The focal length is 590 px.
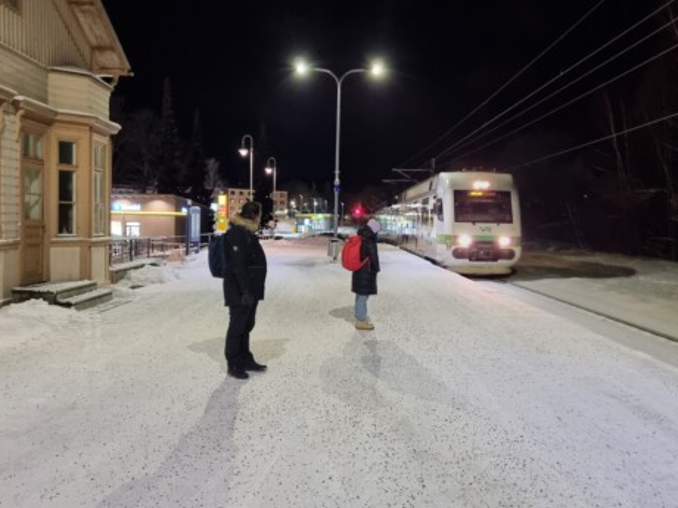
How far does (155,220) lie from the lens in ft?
117

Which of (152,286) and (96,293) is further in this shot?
(152,286)

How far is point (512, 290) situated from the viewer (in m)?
14.8

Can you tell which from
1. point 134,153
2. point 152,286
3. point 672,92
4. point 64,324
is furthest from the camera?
point 134,153

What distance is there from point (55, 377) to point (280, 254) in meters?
20.7

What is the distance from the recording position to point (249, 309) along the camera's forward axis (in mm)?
6293

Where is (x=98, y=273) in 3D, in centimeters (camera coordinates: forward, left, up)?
(1227, 496, -40)

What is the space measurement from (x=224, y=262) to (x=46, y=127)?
7.00 metres

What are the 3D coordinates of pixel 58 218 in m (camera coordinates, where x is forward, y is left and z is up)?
(11.35, 5.34, 0.67)

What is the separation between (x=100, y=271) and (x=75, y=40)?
4857 mm

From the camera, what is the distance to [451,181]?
18409 mm

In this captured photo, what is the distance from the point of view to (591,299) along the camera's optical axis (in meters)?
13.5

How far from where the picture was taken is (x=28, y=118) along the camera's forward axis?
10439mm

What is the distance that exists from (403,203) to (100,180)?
18595mm

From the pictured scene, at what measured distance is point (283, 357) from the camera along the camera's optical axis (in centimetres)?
726

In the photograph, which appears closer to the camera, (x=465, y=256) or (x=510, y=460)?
(x=510, y=460)

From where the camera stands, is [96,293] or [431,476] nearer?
[431,476]

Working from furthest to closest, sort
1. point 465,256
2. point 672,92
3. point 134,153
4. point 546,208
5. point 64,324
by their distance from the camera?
point 134,153, point 546,208, point 672,92, point 465,256, point 64,324

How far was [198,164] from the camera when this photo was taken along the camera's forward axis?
77.9m

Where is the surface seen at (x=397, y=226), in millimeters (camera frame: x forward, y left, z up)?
(32560, -3228, 1547)

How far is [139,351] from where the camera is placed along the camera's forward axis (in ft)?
24.5

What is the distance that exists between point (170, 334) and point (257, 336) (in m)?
1.25

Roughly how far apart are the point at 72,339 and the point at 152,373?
2.31 metres
